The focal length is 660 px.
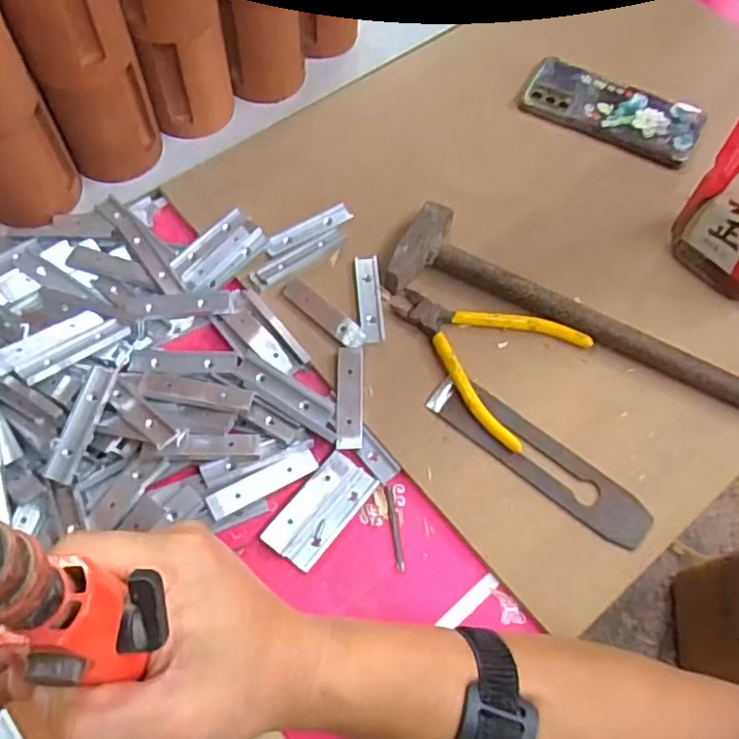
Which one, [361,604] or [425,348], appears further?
[425,348]

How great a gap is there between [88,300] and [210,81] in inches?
8.38

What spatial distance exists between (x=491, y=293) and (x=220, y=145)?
0.910 feet

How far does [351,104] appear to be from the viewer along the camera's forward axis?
0.609 meters

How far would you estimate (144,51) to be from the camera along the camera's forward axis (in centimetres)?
51.5

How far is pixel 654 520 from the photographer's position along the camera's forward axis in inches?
17.42

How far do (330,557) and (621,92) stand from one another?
49.5 cm

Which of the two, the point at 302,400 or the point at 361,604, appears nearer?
the point at 361,604

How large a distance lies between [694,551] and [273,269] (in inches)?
35.04

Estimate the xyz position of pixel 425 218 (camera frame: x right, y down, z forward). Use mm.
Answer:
(45, -121, 528)

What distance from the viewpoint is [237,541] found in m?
0.445

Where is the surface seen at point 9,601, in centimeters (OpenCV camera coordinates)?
(-10.4, 6.7, 19.1)

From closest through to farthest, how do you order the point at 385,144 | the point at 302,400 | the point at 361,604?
the point at 361,604 → the point at 302,400 → the point at 385,144

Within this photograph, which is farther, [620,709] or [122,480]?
[122,480]

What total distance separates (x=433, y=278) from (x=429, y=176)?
0.105 m

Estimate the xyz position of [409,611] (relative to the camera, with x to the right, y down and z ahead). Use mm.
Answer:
(26, 158, 431)

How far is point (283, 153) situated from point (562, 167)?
0.812 feet

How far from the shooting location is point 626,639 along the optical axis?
39.79 inches

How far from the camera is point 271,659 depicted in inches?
11.11

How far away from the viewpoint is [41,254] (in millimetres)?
515

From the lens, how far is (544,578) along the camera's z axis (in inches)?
16.92

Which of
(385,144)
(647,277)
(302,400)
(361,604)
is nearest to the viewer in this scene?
(361,604)

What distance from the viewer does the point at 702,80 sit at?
62.5 cm
